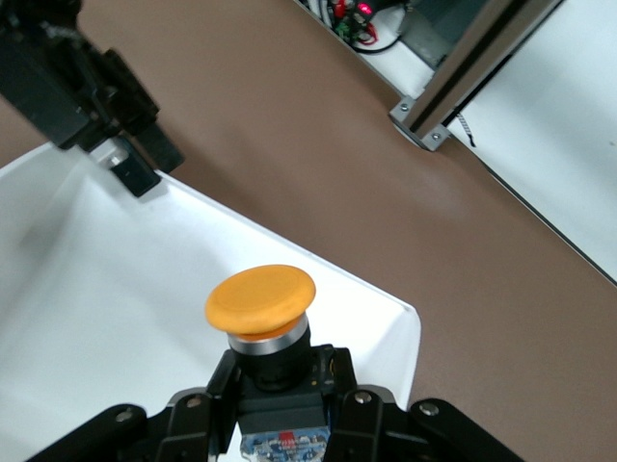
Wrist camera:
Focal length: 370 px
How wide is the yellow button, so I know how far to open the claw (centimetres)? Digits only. 3.8
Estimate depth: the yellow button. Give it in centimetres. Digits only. 12.6
